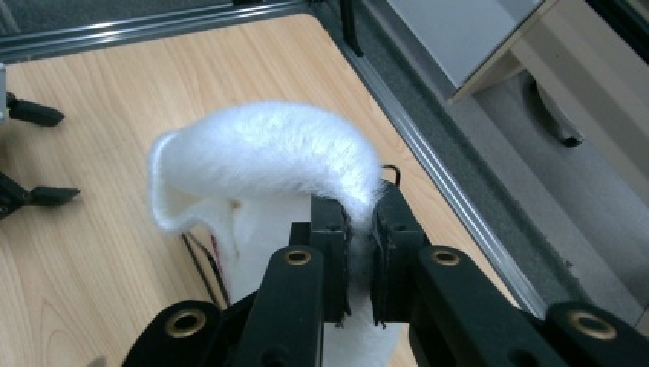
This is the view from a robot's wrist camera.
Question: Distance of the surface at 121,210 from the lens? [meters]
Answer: ~0.355 meters

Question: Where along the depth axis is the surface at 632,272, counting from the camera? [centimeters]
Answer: ~133.6 centimeters

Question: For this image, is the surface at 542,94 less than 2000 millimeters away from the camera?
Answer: yes

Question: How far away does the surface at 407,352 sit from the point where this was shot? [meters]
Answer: ~0.380 meters

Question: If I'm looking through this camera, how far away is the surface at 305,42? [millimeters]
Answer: ~533 millimeters

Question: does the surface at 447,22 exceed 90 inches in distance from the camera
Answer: no

